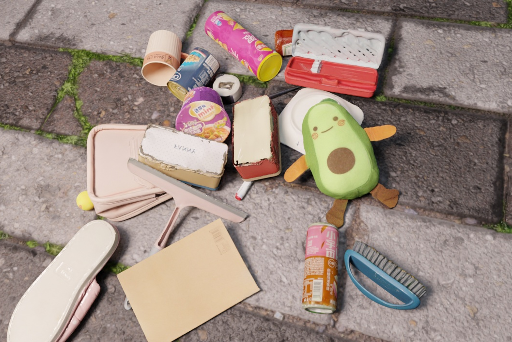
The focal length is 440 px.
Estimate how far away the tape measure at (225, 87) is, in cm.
100.8
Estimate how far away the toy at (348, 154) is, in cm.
83.9
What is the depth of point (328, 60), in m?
0.911
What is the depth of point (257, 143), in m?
0.856
